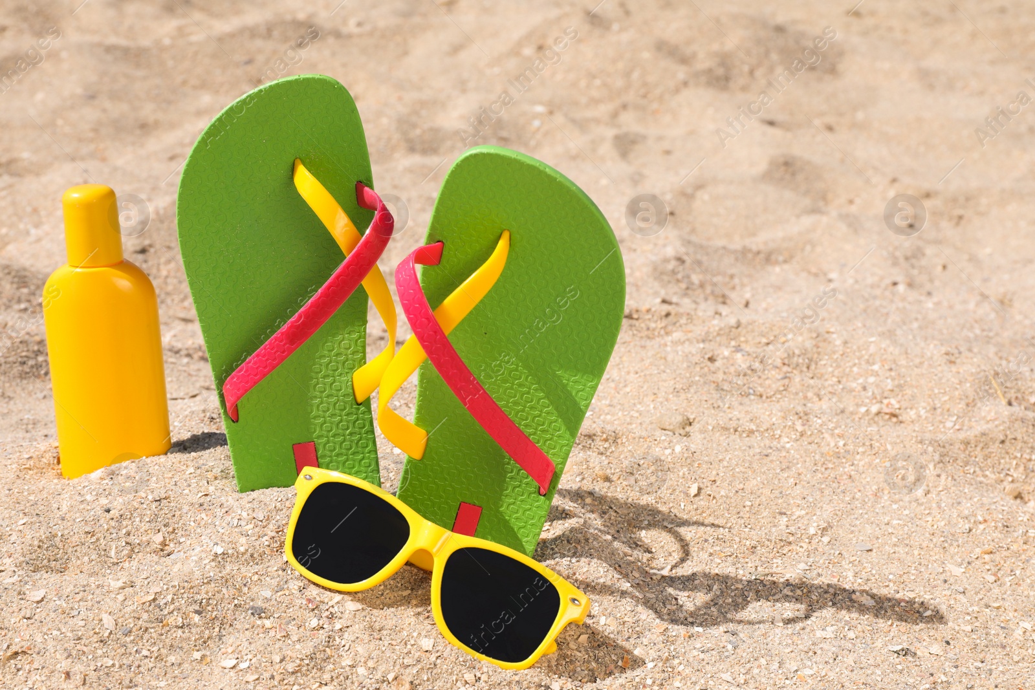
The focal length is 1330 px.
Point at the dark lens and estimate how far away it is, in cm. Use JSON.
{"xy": [497, 604], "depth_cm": 61.1}
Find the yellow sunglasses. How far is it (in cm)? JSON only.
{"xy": [458, 563], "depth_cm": 61.4}
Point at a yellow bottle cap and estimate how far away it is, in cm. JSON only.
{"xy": [91, 226], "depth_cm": 66.9}
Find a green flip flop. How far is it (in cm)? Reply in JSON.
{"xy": [284, 276], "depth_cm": 67.8}
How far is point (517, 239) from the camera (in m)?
0.65
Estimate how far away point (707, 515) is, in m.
0.72
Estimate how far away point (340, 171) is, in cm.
67.4
